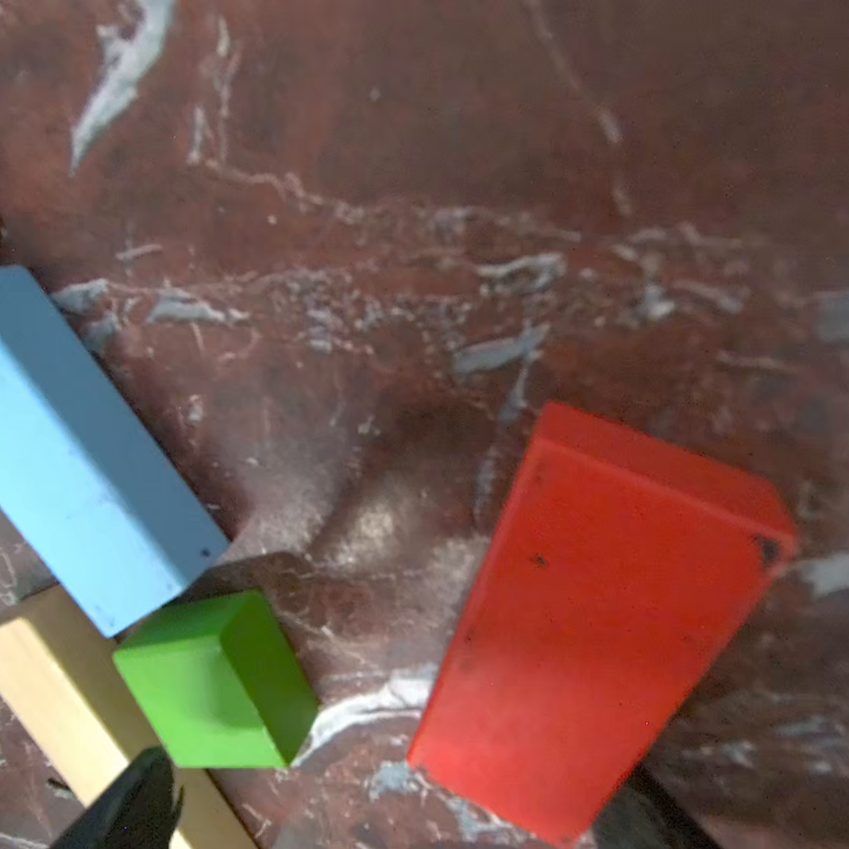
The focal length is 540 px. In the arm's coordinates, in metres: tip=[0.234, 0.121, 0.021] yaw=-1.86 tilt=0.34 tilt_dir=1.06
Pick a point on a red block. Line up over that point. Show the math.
Red block: at (602, 619)
Where the gripper would land: (406, 710)
Gap right in the picture: about 0.030 m
Gap up in the picture: about 0.041 m
Picture right, in the arm's axes = (cos(yaw), sin(yaw)) = (cos(-1.86), sin(-1.86)) = (-0.285, -0.958)
Picture up, in the arm's axes = (-sin(yaw), cos(yaw)) = (0.958, -0.285)
Move = gap right * picture right + gap up * picture up = 0.030 * (-0.285, -0.958) + 0.041 * (0.958, -0.285) = (0.031, -0.040) m
Goal = tip + move = (0.234, 0.121) + (0.031, -0.040) = (0.265, 0.081) m
Distance to move = sqrt(0.031^2 + (-0.040)^2) = 0.051 m
Already lined up (within 0.02 m)? 0.051 >= 0.02, so no
